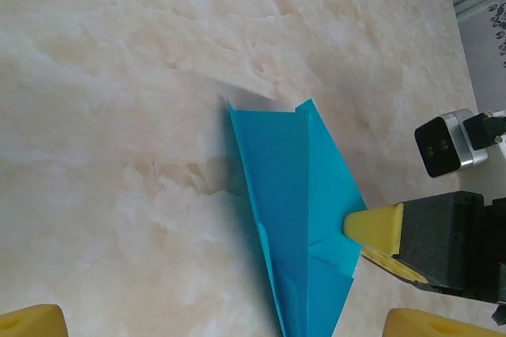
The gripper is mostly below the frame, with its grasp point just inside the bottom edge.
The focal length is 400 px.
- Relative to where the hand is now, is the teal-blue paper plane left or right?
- The teal-blue paper plane? right.
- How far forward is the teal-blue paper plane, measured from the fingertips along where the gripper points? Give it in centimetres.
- 14.0 cm more.
